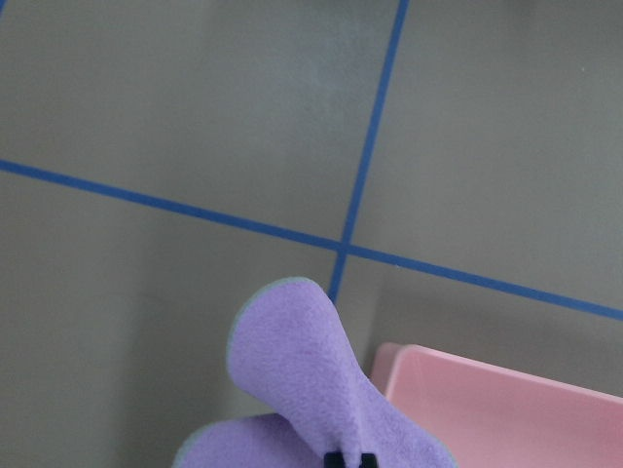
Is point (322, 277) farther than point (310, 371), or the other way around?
point (322, 277)

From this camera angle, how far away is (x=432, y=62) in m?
0.481

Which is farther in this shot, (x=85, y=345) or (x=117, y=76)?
(x=117, y=76)

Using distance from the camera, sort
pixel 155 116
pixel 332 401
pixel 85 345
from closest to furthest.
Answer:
1. pixel 332 401
2. pixel 85 345
3. pixel 155 116

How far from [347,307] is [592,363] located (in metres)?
0.257

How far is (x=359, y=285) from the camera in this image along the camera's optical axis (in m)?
0.448

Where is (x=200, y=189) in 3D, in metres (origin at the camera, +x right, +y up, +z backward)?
(-0.112, 0.043, -0.446)

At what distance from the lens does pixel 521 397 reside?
17.46 inches

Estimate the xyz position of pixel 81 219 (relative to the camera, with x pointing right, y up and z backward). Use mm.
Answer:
(-224, 12, -435)

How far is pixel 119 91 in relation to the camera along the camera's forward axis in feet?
1.483

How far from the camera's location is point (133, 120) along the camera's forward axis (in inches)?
17.70

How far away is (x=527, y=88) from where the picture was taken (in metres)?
0.486

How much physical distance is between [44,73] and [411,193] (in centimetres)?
38.9

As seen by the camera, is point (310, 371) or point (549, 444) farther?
point (549, 444)

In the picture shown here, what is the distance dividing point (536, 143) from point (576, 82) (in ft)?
0.284

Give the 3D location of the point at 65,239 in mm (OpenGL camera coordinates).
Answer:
(-237, -7, -432)

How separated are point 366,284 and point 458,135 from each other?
0.185 metres

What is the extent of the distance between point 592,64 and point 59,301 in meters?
0.606

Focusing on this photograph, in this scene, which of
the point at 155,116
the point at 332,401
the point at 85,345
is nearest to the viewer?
the point at 332,401

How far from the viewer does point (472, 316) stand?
453 mm

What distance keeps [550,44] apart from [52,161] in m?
0.537

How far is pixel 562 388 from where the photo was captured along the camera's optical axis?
13.73 inches

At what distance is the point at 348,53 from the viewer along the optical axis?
0.474 metres
